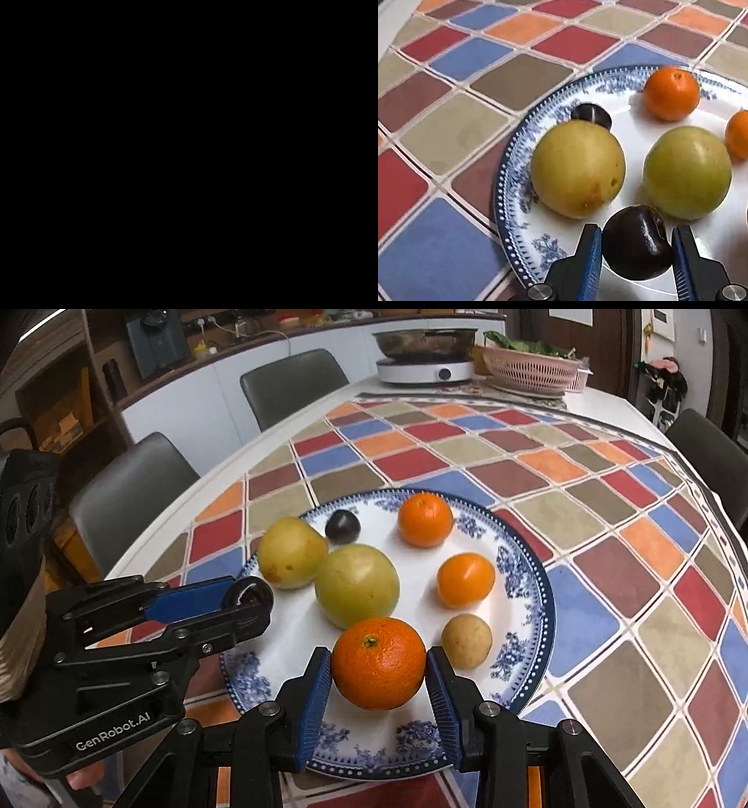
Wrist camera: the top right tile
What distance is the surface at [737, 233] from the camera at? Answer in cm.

14.9

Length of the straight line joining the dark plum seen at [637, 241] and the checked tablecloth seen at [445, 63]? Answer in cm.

26.7

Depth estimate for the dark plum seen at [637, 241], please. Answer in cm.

10.3

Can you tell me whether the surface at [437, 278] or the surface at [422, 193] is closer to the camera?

surface at [437, 278]

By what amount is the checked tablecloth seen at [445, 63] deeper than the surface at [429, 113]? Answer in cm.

5.2

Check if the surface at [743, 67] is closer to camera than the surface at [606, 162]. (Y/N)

N

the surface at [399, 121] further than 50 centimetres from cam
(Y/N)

N

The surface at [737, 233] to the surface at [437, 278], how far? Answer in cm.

16.5

